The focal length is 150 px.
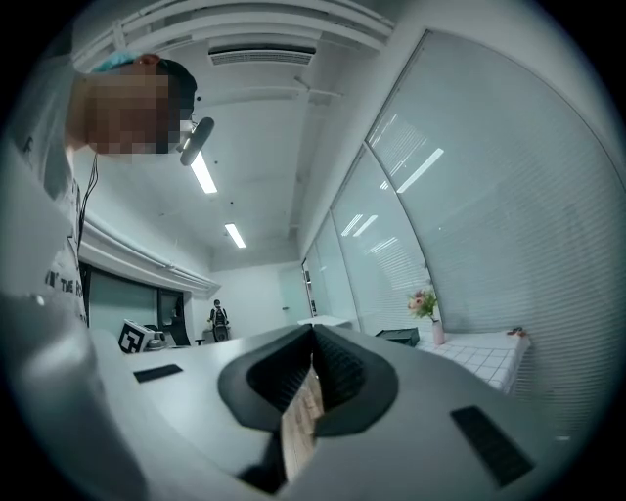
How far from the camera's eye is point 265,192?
302.8 centimetres

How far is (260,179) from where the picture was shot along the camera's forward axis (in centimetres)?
266.9

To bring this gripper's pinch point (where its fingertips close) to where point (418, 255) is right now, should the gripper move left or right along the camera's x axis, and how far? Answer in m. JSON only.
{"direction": "right", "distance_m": 0.708}

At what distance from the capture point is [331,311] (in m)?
2.73

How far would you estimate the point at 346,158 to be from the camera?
1532 mm

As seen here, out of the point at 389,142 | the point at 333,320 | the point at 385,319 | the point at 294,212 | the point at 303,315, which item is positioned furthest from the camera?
the point at 303,315

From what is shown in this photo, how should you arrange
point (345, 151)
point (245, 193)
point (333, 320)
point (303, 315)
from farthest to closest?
1. point (303, 315)
2. point (245, 193)
3. point (333, 320)
4. point (345, 151)

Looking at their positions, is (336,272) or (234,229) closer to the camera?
(336,272)

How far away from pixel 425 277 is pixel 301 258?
14.142 ft

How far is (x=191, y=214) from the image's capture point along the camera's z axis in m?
2.93

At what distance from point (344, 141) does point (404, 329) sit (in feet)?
6.40

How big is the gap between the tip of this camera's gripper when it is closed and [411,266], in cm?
108.4

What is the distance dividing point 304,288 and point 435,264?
4.56 meters

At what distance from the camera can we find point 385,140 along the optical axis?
954 millimetres

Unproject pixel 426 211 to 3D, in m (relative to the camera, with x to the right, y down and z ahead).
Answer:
(0.700, -0.243, 0.764)

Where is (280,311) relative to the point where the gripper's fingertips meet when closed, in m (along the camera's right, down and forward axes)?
(-1.094, 1.939, 4.455)

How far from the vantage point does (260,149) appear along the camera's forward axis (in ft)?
6.78

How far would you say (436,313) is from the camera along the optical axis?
28.30 inches

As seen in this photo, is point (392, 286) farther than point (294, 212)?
No

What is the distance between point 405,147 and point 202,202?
3658 millimetres

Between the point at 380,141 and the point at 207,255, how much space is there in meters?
5.46

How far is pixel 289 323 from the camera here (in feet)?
14.73

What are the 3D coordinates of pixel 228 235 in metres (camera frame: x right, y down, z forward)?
(-2.680, -0.492, 4.228)

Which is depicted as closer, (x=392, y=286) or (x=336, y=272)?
(x=392, y=286)

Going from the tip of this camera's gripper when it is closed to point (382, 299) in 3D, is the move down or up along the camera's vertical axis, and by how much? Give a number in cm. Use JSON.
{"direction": "down", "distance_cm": 40.5}

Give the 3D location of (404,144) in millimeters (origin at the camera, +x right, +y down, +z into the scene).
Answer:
(637, -751, 804)

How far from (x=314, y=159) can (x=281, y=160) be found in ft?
2.08
